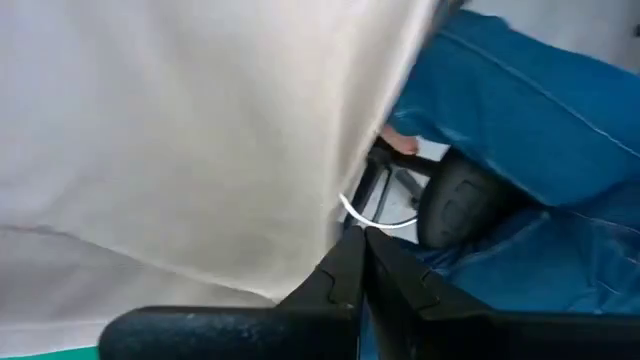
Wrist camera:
larger camera distance the spot at [604, 44] or the spot at [411, 264] - the spot at [604, 44]
larger camera distance the spot at [403, 302] or the spot at [609, 53] - the spot at [609, 53]
larger camera distance the spot at [578, 32] or the spot at [369, 253] - the spot at [578, 32]
